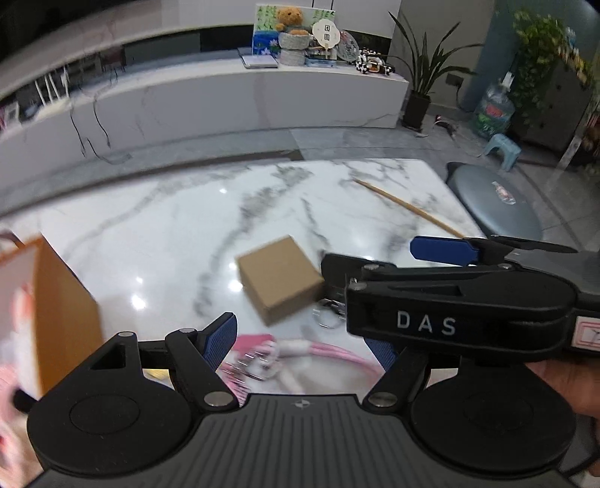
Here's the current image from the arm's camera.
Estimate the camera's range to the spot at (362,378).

About 23.5 centimetres.

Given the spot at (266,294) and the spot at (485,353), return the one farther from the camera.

The spot at (266,294).

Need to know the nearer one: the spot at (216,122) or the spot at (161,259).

The spot at (161,259).

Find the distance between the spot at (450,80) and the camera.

About 148.6 centimetres.

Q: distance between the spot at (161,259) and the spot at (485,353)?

About 30.7 centimetres.

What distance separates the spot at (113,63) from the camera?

About 89.4 centimetres.

